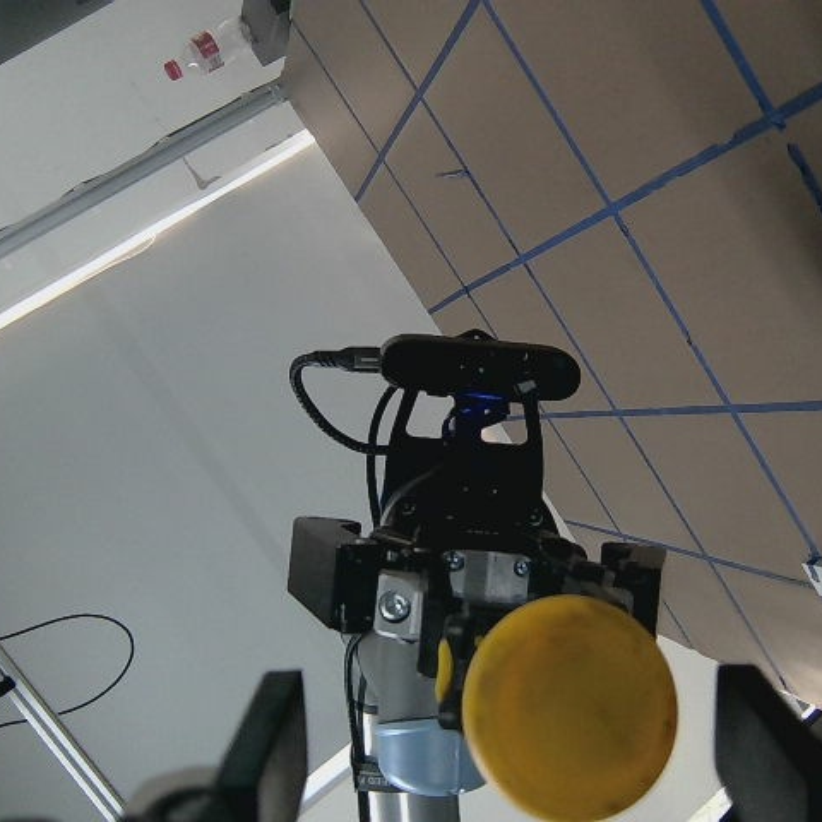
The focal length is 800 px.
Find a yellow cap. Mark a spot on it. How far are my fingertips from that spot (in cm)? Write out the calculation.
Where the fingertips would meet: pixel (505, 697), depth ≈ 16.0 cm
Yellow cap: pixel (567, 692), depth ≈ 15.9 cm
Forward = object depth - fingertip depth = 15.9 - 16.0 = -0.1 cm
Right of the fingertips ≈ 1.2 cm
Down from the fingertips ≈ -0.1 cm
Total distance = √(forward² + right² + down²) = √((-0.1)² + 1.2² + (-0.1)²) = 1.2 cm
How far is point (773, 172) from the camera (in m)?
0.58
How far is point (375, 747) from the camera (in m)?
0.50
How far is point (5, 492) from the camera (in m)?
2.32
